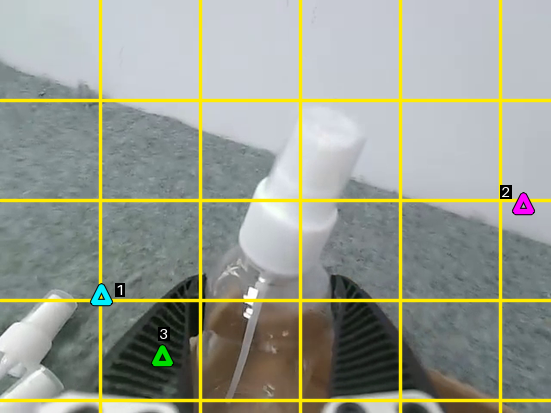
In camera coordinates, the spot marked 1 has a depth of ten inches.
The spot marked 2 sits thirteen inches from the camera.
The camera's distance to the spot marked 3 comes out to three inches.
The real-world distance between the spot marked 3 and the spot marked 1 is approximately seven inches.
